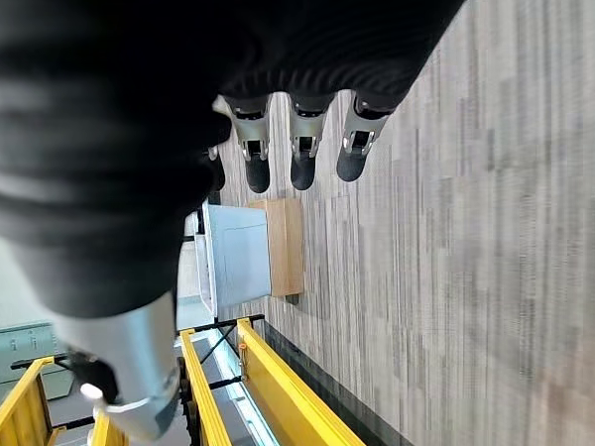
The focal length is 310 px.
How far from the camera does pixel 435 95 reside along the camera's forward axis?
0.675 meters

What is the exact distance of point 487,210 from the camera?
1.981 feet

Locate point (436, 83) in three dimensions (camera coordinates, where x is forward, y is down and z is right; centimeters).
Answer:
(66.9, -28.2, 28.2)

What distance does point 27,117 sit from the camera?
0.145ft

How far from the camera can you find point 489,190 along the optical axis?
59.9 cm

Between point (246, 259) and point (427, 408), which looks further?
point (246, 259)

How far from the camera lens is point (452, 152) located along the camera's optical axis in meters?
0.654

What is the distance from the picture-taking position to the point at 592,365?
481mm

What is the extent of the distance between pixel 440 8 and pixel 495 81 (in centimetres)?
62.9

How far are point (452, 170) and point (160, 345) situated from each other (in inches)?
27.38

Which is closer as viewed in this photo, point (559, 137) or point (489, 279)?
point (559, 137)

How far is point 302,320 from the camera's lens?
51.63 inches

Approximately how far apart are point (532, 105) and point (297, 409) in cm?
105.3

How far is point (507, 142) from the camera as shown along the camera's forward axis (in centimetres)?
56.5

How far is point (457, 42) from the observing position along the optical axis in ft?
2.044

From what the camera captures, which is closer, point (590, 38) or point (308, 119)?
point (308, 119)

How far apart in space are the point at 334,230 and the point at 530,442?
67.7 cm

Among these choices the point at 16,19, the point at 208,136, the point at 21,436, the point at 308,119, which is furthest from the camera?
the point at 21,436

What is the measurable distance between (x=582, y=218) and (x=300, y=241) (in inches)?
35.19

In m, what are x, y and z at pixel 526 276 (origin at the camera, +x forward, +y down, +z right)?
(0.555, 0.092, 0.392)

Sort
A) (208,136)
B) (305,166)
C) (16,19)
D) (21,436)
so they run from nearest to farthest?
(16,19)
(208,136)
(305,166)
(21,436)

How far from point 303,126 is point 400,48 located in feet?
0.269

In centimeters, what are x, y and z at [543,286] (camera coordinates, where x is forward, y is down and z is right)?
(53.3, 10.7, 40.6)
